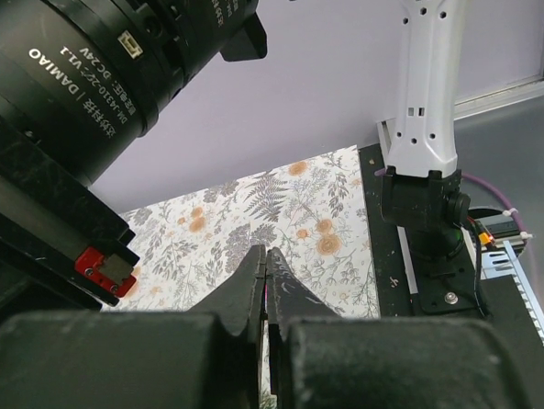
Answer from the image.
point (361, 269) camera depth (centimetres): 51.4
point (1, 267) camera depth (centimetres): 9.3
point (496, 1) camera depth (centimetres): 55.1
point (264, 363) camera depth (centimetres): 8.3
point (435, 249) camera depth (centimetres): 45.2
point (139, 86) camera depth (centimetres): 11.2
